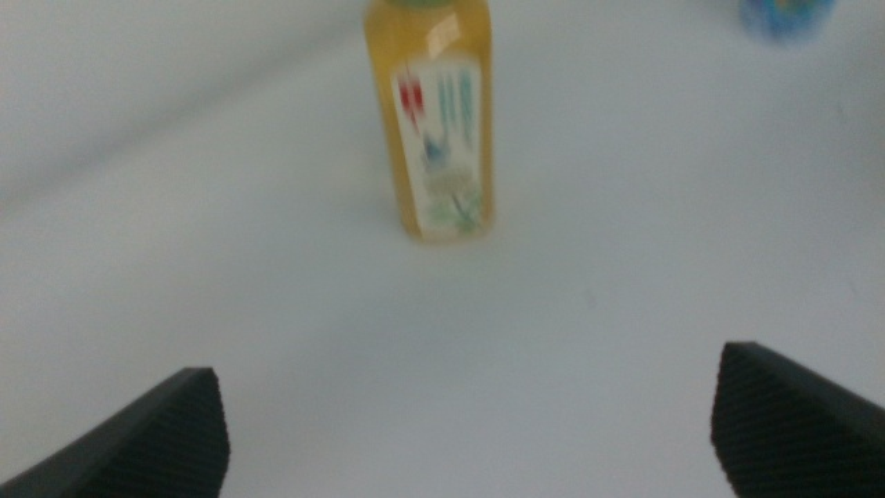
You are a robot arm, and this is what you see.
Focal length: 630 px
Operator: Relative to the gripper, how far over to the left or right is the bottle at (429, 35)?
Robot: left 1.0 cm
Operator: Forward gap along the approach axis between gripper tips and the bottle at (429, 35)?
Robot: 20.2 cm
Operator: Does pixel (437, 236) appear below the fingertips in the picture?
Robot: no
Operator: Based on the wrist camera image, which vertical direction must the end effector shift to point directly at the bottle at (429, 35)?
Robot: up
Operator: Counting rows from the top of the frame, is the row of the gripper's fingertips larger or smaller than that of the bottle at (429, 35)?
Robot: larger
